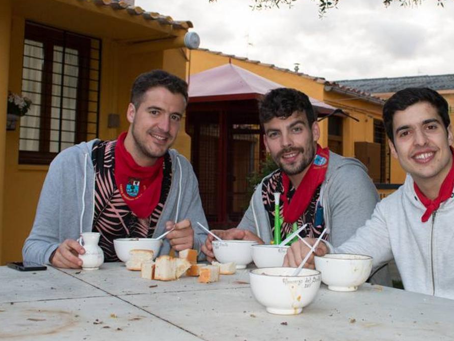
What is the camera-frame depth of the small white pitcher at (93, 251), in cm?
231.1
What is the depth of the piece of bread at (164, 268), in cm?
212.1
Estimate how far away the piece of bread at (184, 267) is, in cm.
216.4
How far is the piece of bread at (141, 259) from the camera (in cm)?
231.8
